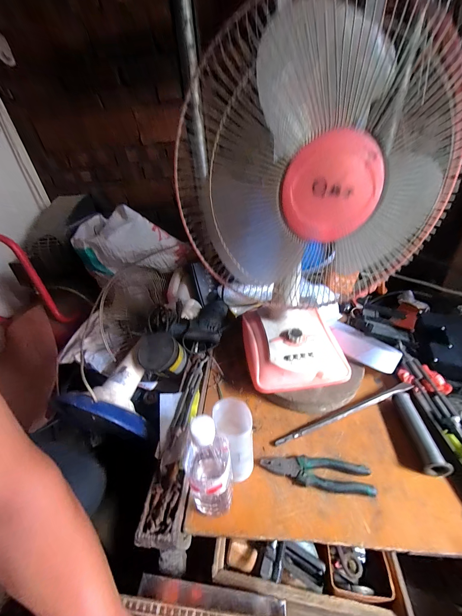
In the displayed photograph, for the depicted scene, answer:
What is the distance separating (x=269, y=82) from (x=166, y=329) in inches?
20.24

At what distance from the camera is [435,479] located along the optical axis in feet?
1.31

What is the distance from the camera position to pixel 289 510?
38.5 centimetres

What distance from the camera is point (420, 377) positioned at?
523 millimetres

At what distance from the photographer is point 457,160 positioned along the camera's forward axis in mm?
269

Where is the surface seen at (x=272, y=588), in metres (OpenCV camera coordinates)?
(0.066, 0.447, 0.372)

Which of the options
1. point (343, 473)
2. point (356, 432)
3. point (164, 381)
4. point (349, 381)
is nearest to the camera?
point (343, 473)

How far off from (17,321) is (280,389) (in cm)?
71.0

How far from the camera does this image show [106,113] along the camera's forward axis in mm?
696

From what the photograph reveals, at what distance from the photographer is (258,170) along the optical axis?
9.70 inches

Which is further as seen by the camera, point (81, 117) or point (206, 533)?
point (81, 117)

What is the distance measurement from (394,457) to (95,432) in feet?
2.28

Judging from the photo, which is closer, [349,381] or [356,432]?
[356,432]

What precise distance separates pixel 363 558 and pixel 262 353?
379 mm

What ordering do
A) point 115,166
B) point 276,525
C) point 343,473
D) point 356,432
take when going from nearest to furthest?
point 276,525
point 343,473
point 356,432
point 115,166

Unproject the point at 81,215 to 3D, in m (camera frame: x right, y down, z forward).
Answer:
(-0.482, -0.297, 0.752)

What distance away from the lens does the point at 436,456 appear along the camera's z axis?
39.7 cm

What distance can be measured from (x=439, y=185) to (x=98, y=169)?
1067 mm

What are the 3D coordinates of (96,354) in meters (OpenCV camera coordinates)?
(-0.353, 0.121, 0.610)

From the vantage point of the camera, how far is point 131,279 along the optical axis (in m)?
0.77

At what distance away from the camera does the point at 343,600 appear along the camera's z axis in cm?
36.3

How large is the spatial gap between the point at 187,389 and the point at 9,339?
1.706ft

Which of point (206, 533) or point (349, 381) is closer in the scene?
point (206, 533)
